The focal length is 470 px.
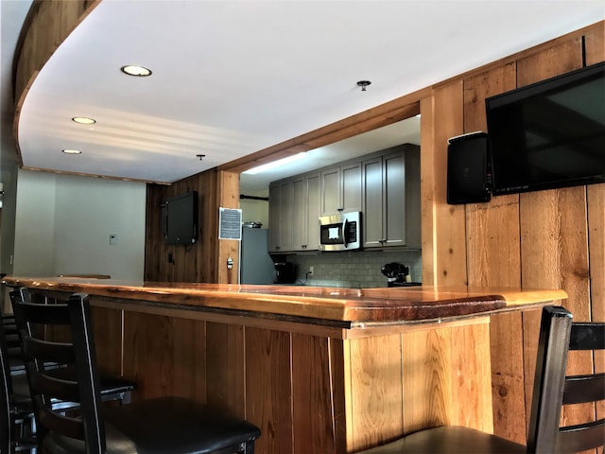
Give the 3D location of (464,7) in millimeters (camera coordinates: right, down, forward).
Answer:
(678, -920, 1981)

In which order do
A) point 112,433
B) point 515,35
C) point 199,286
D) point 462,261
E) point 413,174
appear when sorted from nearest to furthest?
point 112,433
point 199,286
point 515,35
point 462,261
point 413,174

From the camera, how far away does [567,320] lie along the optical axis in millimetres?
787

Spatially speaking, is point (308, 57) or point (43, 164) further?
point (43, 164)

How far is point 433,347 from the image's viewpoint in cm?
127

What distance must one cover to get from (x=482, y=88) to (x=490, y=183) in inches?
20.8

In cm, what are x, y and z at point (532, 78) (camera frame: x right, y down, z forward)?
(115, -74, 236)

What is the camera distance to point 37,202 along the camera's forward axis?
597 cm

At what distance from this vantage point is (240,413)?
1399 mm

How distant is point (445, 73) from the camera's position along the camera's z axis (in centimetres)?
267

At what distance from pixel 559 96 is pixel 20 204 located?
5.92 metres

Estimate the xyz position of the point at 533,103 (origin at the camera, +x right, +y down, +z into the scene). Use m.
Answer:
(1.09, -0.58, 2.24)

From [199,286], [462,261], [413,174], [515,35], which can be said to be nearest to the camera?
[199,286]

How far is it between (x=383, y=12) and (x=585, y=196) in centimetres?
122

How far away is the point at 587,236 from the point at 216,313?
69.8 inches

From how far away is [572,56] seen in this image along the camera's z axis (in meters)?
2.22

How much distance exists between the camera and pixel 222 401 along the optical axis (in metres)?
1.46

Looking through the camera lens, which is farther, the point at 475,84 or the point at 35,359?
the point at 475,84

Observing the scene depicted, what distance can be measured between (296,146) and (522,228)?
217 cm

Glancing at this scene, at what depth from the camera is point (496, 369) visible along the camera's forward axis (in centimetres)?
243

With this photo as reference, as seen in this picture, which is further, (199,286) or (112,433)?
(199,286)

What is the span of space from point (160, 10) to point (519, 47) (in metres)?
1.72

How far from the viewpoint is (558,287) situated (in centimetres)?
221
